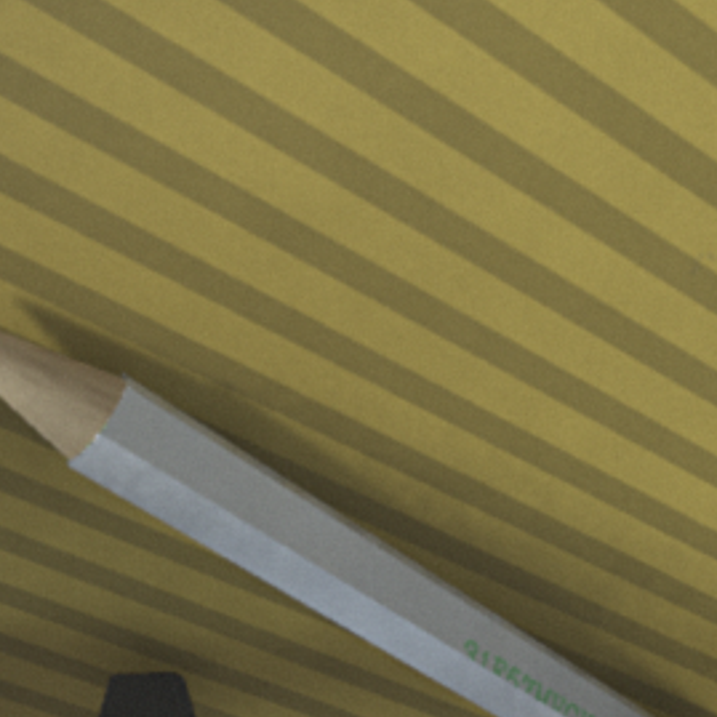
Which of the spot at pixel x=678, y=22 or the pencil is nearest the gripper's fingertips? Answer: pencil
